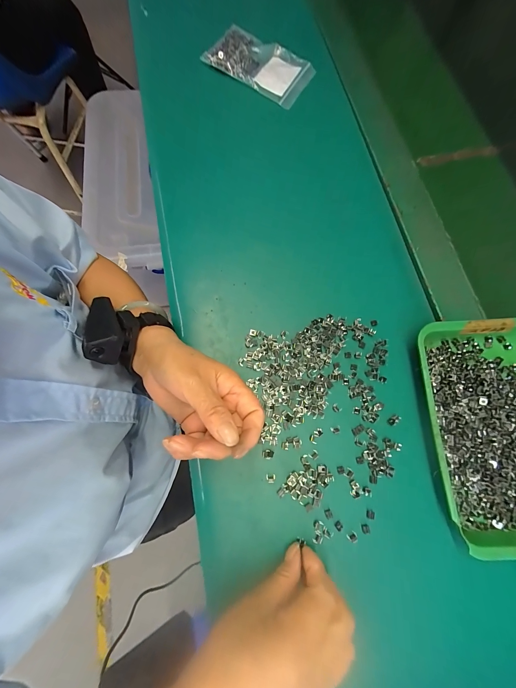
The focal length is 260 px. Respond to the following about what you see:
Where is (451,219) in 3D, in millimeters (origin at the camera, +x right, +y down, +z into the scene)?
(390, -250, 532)

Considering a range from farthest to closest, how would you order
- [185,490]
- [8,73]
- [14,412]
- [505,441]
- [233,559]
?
[8,73], [185,490], [505,441], [233,559], [14,412]

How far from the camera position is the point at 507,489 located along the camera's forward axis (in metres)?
0.25

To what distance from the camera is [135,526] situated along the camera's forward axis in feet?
1.22

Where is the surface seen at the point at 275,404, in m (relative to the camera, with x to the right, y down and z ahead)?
(0.018, 0.062, 0.272)

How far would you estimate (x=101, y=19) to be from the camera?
0.86 m

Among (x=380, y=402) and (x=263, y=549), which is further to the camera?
(x=380, y=402)

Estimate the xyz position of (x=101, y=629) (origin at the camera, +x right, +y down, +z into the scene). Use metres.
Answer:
(-0.473, 0.862, 0.798)

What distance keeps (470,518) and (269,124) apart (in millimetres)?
611

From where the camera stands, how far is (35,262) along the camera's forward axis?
0.24 m

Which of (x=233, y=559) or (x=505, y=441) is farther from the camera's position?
(x=505, y=441)

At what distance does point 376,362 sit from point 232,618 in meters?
0.26

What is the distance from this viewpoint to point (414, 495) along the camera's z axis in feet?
0.88

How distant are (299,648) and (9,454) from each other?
0.22 metres

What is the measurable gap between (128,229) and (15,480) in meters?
0.75

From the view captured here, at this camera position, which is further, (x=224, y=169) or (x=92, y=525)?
(x=224, y=169)

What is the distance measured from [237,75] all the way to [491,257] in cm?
63.3

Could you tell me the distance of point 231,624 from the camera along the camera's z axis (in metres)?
0.19

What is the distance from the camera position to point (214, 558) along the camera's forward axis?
0.23 metres

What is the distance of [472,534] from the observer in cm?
24.6

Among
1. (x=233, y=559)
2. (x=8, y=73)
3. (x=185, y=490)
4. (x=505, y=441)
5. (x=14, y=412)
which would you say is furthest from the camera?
(x=8, y=73)

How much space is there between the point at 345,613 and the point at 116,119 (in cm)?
125.0

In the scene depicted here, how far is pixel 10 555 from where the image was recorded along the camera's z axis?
163 millimetres
